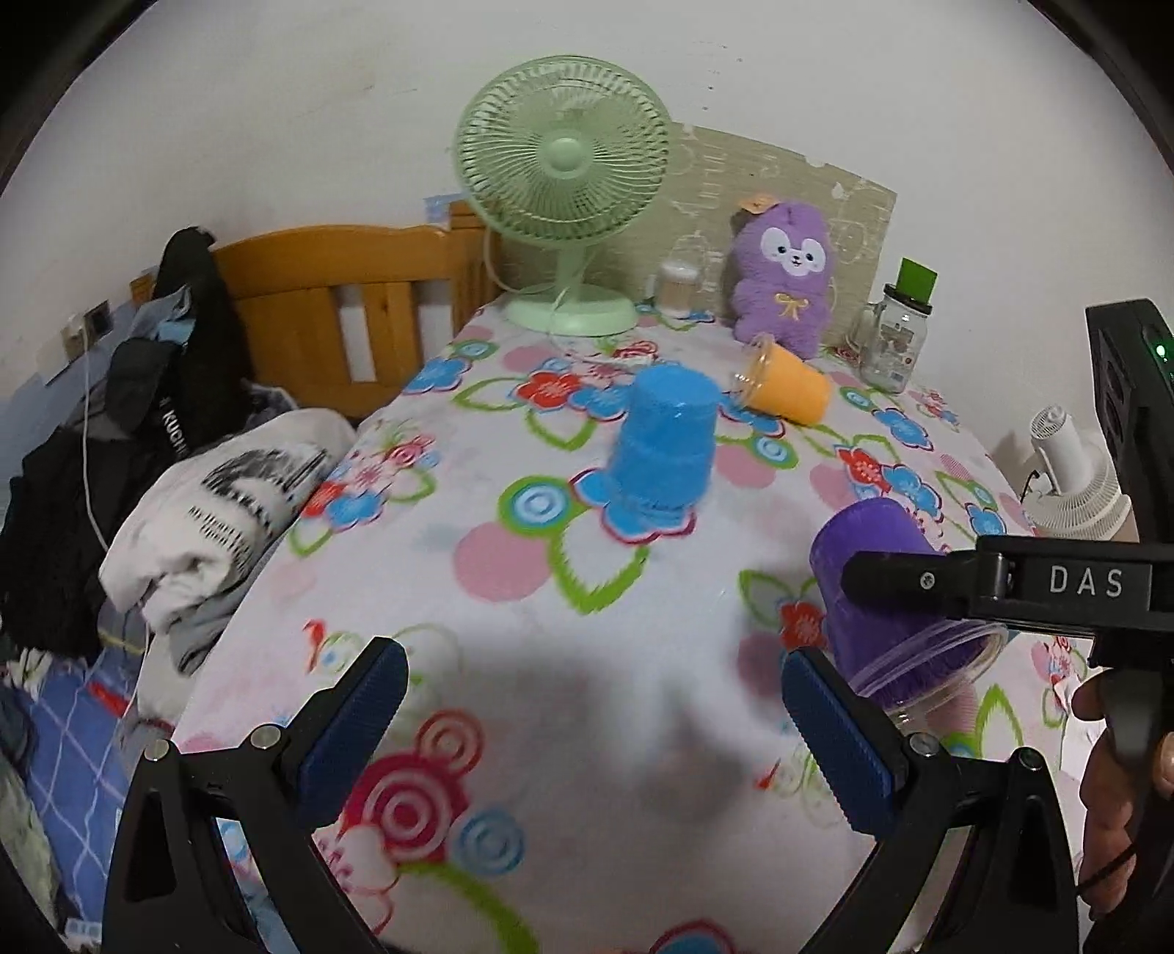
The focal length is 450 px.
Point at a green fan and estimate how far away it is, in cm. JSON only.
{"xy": [560, 150], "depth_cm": 31.6}
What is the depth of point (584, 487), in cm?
30.5
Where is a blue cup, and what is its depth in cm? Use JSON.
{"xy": [662, 455], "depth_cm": 26.5}
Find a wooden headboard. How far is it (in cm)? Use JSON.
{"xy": [283, 279], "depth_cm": 57.6}
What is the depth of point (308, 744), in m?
0.064
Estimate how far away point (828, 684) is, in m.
0.089
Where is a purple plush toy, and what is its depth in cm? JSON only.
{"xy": [780, 249], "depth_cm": 47.2}
